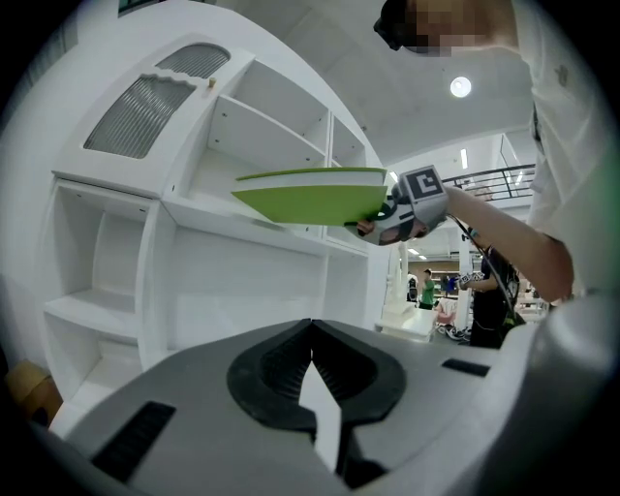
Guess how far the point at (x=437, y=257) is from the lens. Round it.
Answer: Approx. 210 inches
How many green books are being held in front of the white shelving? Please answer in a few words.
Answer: One green book.
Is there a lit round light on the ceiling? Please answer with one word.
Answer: Yes
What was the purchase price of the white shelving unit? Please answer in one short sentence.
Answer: The price of the white shelving unit cannot be determined from the photo.
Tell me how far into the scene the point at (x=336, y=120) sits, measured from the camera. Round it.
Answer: Approx. 22 inches
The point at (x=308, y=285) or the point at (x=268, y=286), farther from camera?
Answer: The point at (x=308, y=285)
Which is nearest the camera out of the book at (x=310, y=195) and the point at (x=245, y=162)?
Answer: The book at (x=310, y=195)
